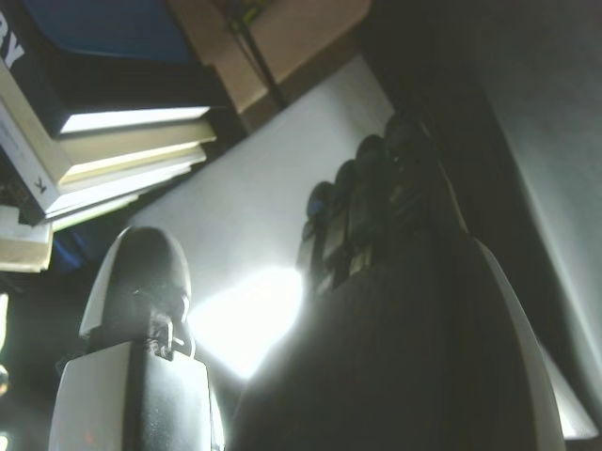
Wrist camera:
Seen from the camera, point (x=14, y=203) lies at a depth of 23.5 centimetres.
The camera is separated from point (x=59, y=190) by 21.1 centimetres.
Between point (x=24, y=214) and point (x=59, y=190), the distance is 5.9 centimetres.
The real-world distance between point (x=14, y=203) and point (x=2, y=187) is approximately 1.4 centimetres.
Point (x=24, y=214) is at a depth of 23.6 centimetres.
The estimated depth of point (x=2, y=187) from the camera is 23.1 centimetres.
